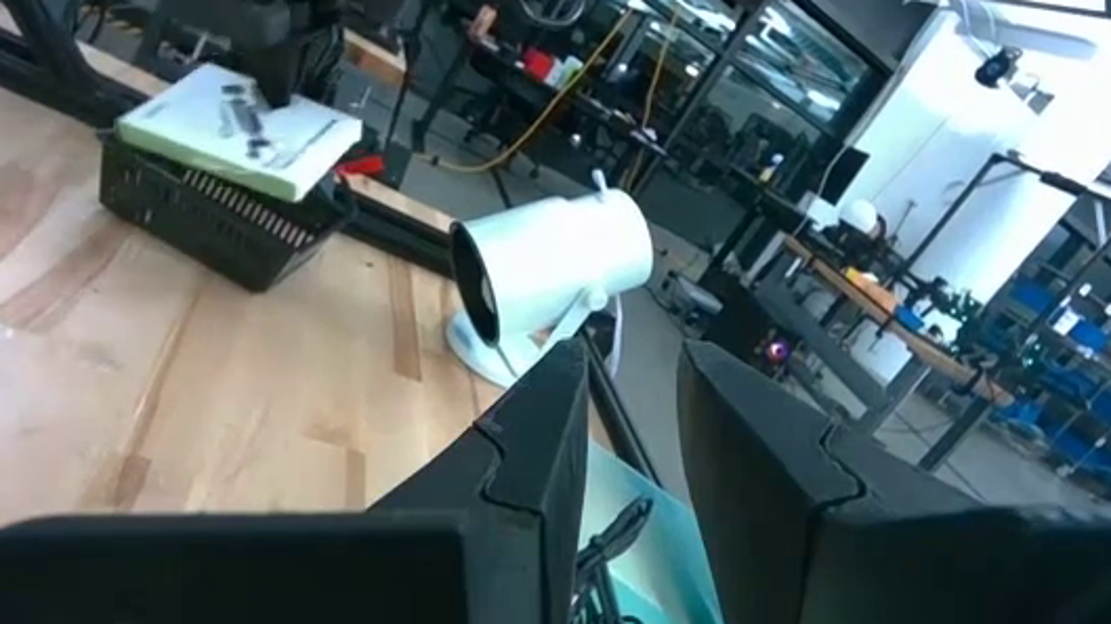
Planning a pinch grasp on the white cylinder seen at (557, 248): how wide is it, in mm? 90 mm
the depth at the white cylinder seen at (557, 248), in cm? 54.9 cm
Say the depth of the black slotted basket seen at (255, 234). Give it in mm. 479 mm
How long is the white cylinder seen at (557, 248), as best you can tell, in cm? 17.3 cm
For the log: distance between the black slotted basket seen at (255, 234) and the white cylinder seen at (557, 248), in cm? 22.2 cm
